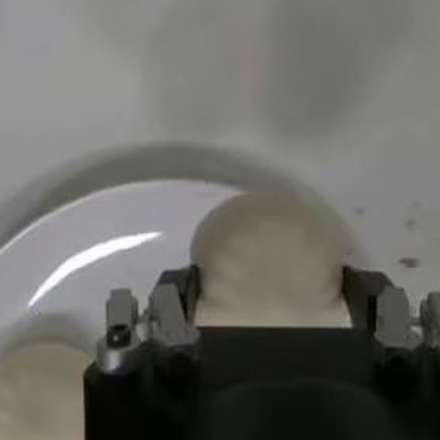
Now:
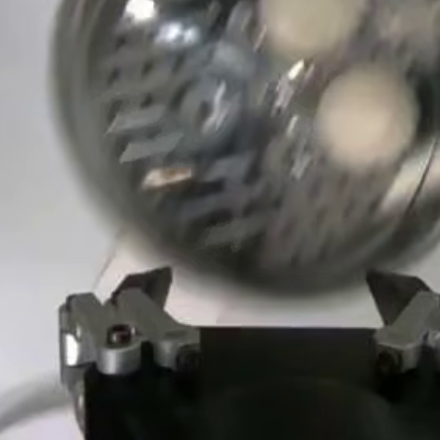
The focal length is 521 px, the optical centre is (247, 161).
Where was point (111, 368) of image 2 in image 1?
on the gripper
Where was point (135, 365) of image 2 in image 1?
on the gripper
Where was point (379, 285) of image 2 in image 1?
on the gripper
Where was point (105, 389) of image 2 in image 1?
on the gripper
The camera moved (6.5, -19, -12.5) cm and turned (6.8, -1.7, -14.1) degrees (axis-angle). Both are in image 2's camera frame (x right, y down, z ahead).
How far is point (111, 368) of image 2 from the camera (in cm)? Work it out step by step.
Same point in image 1: it moves with the camera, so can't triangulate
Depth by eye ≈ 14.1 cm
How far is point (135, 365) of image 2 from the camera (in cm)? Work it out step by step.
Same point in image 1: it moves with the camera, so can't triangulate
Depth by eye ≈ 14.4 cm
